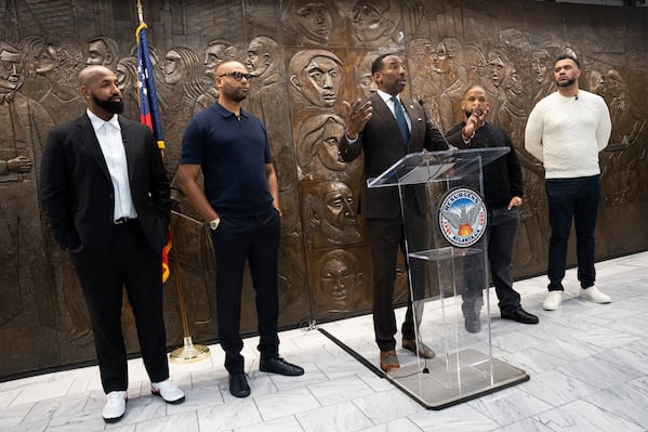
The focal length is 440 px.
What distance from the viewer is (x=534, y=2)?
4419mm

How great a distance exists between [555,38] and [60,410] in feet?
17.3

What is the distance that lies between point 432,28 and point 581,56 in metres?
1.87

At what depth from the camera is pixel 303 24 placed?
11.6ft

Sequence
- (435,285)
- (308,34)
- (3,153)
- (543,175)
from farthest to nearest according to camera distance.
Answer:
1. (543,175)
2. (308,34)
3. (3,153)
4. (435,285)

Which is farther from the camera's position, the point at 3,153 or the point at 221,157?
the point at 3,153

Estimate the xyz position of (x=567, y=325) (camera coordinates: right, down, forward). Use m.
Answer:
(1.72, 0.77, 3.09)

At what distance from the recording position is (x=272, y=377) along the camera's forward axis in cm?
267

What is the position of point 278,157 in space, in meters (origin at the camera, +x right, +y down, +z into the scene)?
(-0.36, -0.46, 3.46)

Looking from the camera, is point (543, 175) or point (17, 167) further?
point (543, 175)

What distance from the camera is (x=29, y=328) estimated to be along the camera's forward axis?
3.00 m

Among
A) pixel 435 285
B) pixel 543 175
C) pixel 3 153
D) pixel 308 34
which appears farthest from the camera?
pixel 543 175

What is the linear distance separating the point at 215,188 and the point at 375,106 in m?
1.05

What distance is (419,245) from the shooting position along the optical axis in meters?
2.27

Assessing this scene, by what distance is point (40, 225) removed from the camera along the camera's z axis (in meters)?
2.99

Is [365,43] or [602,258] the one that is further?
[602,258]

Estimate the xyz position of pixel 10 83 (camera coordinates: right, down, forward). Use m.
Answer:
(-2.10, -0.88, 2.92)

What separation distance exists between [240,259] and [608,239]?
431 centimetres

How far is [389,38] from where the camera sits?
3.78 m

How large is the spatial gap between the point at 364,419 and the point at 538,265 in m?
3.12

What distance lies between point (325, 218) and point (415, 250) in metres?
1.40

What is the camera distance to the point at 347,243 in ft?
12.0

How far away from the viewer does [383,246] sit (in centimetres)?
255
